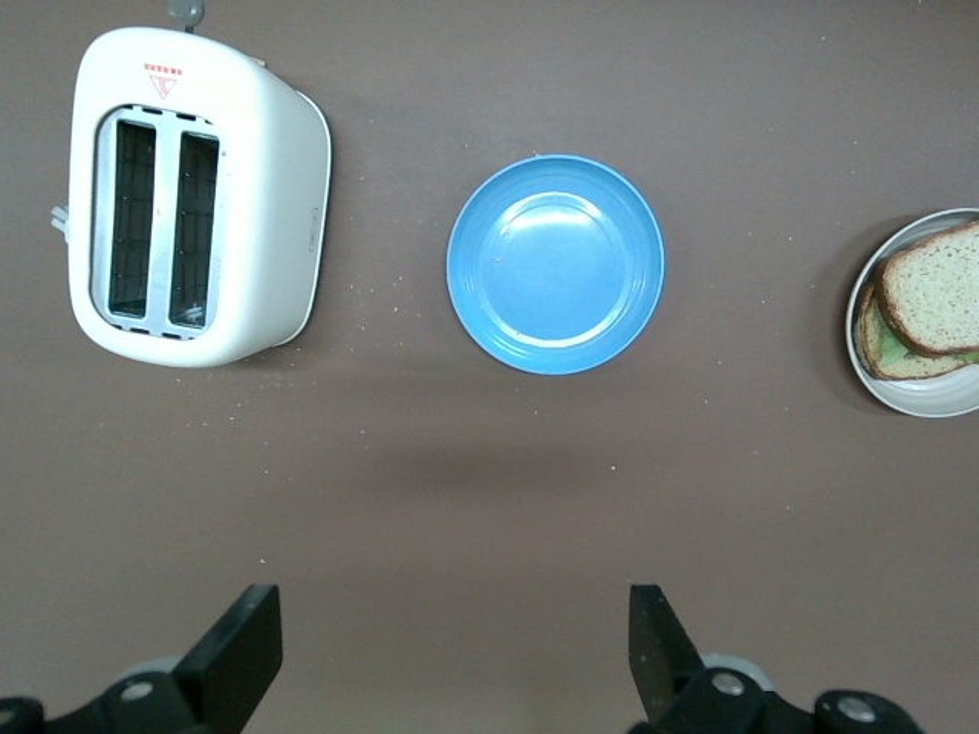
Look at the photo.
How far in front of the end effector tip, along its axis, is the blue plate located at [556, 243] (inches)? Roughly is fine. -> About 16 in along the axis.
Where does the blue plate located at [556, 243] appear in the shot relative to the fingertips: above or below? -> In the shot, the blue plate located at [556, 243] is above the fingertips.
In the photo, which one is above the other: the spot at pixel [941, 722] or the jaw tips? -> The jaw tips appear above the spot at pixel [941, 722] in the photo.
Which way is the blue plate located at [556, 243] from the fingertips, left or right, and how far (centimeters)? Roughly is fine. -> Something like 7 cm to the right.
